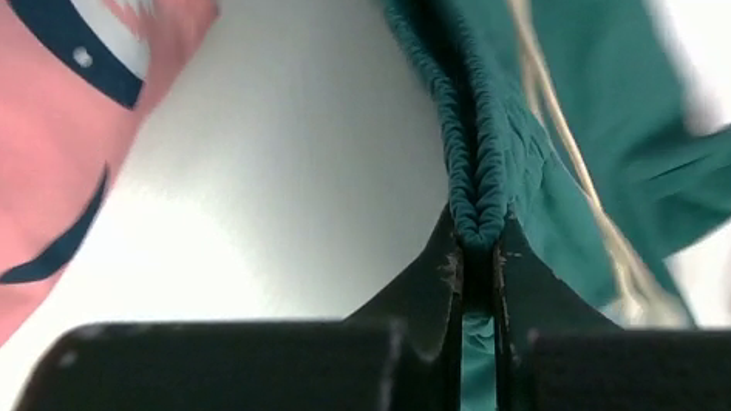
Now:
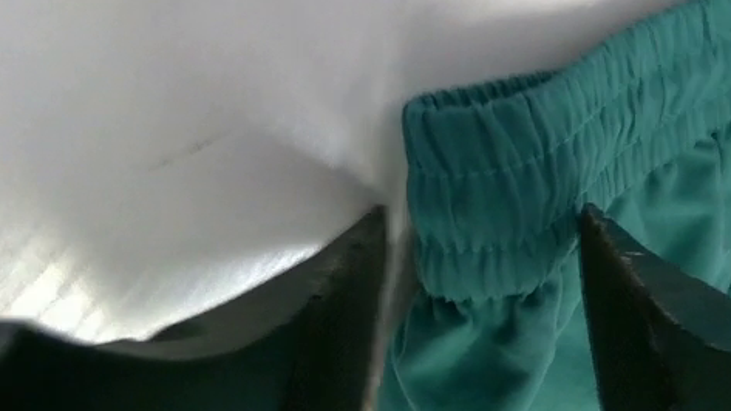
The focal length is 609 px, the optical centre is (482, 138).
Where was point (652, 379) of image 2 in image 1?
on the gripper
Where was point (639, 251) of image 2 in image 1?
on the gripper
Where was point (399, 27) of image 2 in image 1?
out of view
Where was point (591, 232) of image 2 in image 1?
on the gripper
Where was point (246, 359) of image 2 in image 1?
on the gripper
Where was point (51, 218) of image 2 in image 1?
out of view
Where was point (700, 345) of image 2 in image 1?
on the gripper
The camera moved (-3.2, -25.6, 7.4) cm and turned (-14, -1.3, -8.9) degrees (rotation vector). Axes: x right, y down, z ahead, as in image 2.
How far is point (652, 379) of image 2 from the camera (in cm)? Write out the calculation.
In image 1: it moves with the camera, so can't triangulate
Depth ≈ 7.6 cm
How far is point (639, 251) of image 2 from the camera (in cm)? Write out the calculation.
In image 1: it moves with the camera, so can't triangulate
Depth ≈ 11.0 cm
